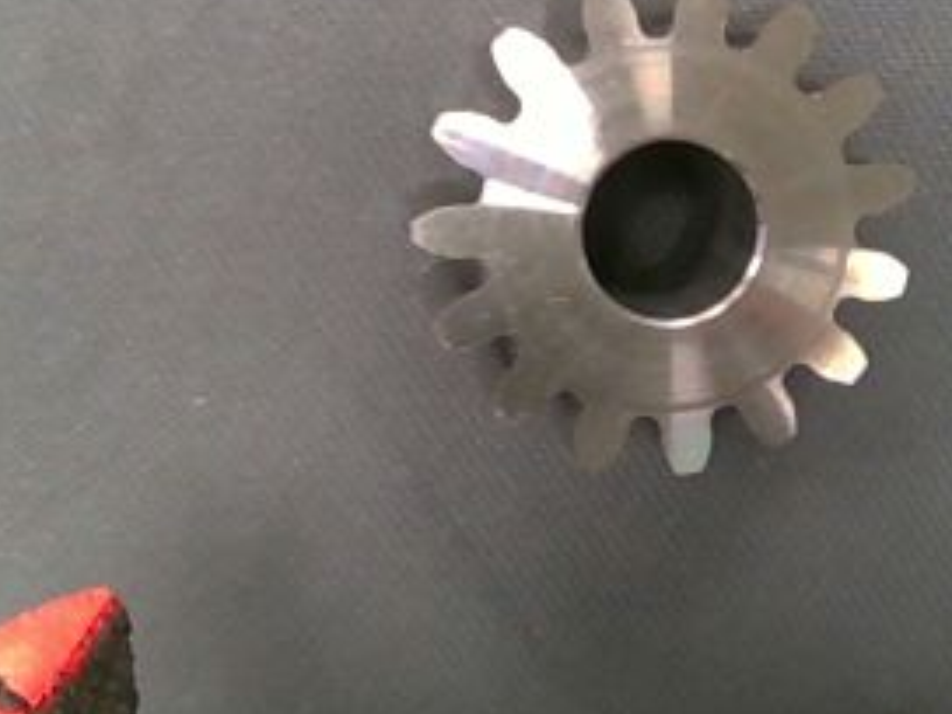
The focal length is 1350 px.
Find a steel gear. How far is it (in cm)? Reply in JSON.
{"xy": [659, 232], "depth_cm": 12.5}
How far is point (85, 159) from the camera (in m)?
0.130
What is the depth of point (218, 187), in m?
0.132
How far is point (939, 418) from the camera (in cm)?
14.4
